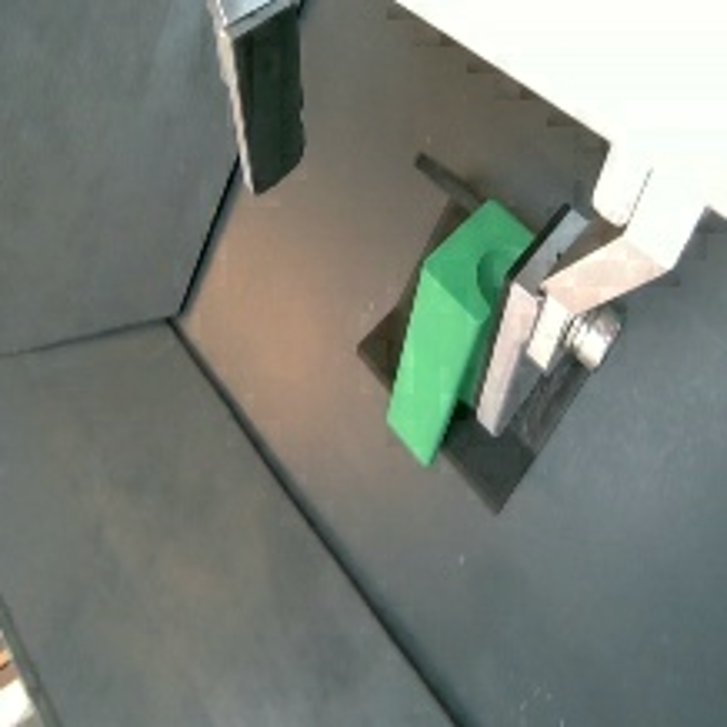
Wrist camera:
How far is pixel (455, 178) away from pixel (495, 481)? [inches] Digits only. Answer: 5.4
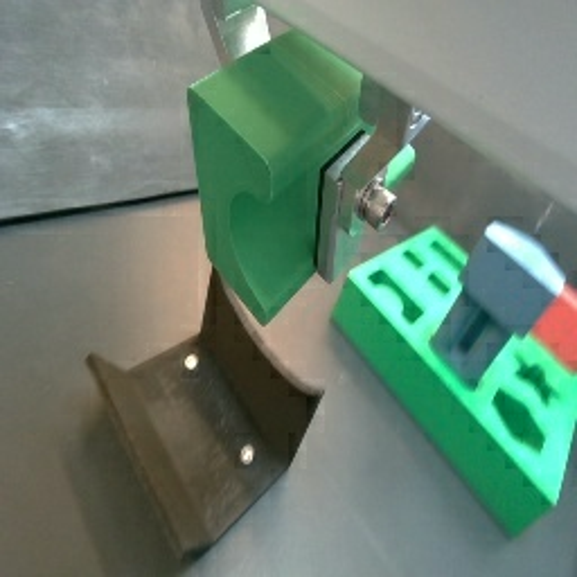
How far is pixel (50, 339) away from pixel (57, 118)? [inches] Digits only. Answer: 7.4
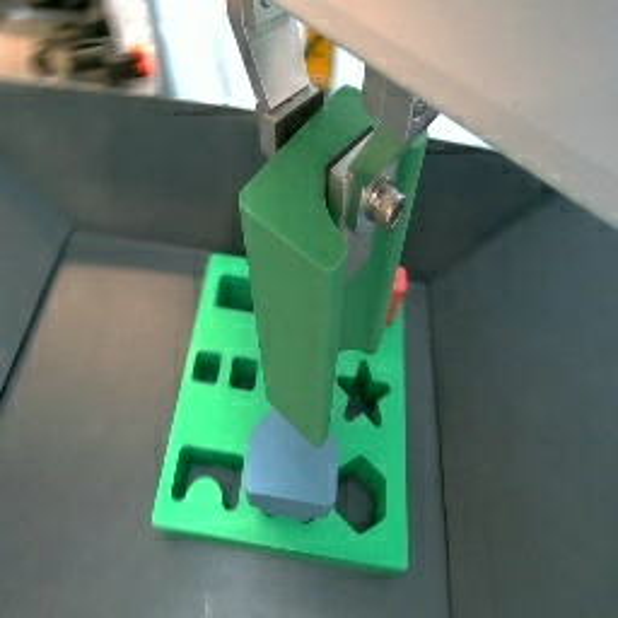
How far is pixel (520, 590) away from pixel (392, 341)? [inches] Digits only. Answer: 8.0
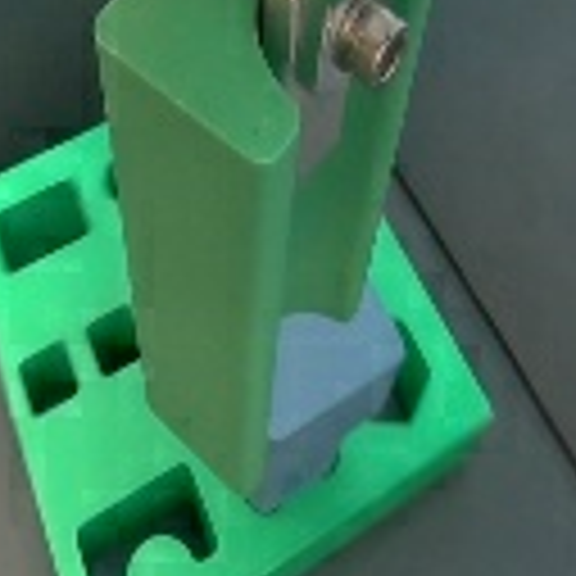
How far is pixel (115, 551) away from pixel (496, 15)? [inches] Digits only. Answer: 13.5
